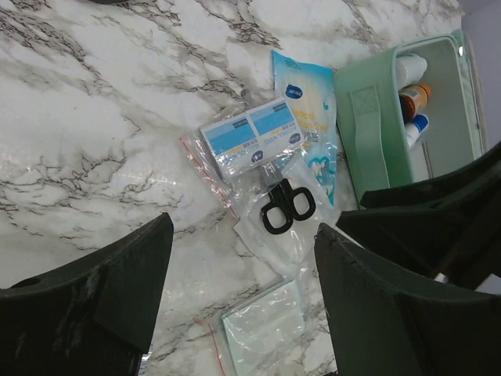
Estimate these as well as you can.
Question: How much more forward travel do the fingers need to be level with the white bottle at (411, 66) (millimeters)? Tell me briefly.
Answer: Close to 324 millimeters.

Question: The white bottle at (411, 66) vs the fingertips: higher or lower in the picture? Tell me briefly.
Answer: In the picture, the white bottle at (411, 66) appears higher than the fingertips.

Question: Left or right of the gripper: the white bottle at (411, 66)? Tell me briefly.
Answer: Right for the white bottle at (411, 66).

